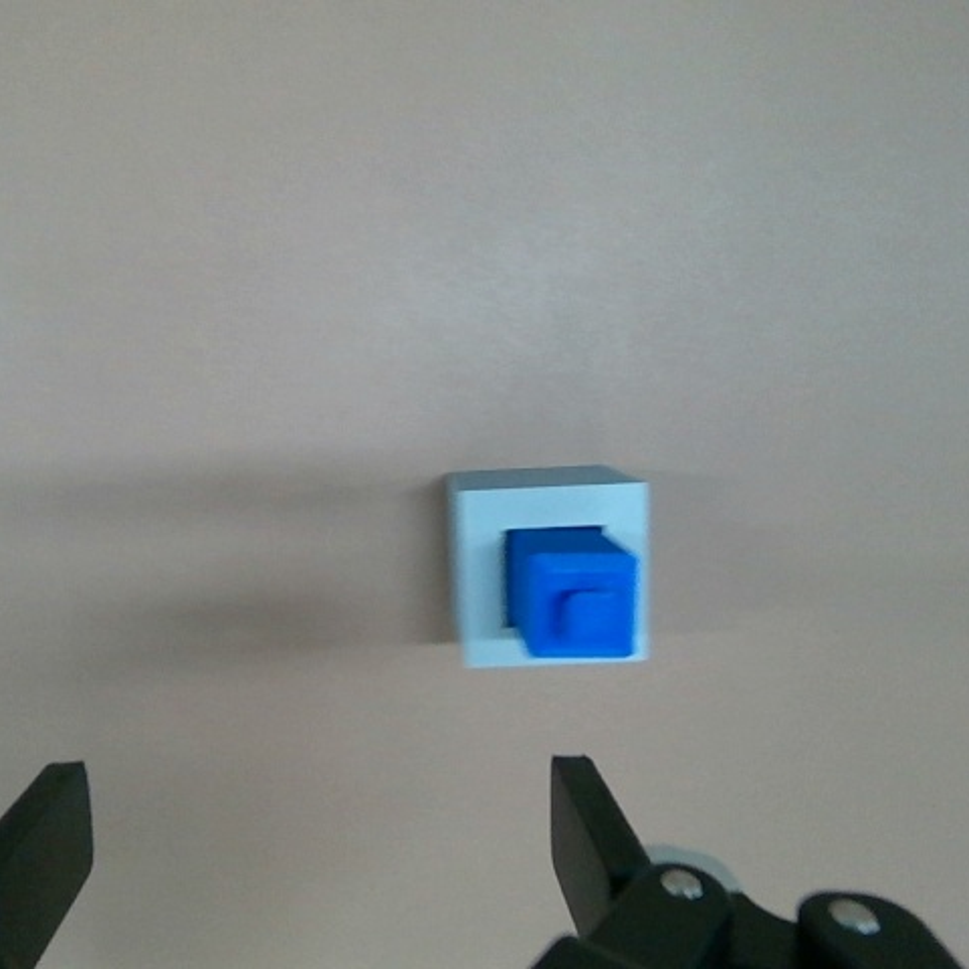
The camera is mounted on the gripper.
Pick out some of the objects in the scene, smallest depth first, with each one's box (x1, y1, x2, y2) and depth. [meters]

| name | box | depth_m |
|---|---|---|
| blue square block | [505, 527, 638, 658] | 0.326 |
| blue square block | [446, 466, 648, 668] | 0.380 |

